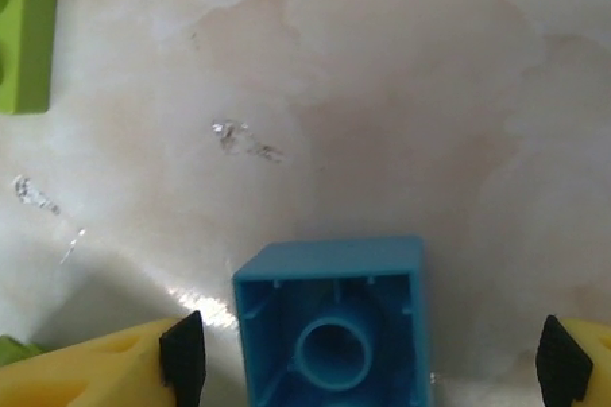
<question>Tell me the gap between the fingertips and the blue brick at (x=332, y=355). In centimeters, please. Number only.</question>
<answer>1.2</answer>
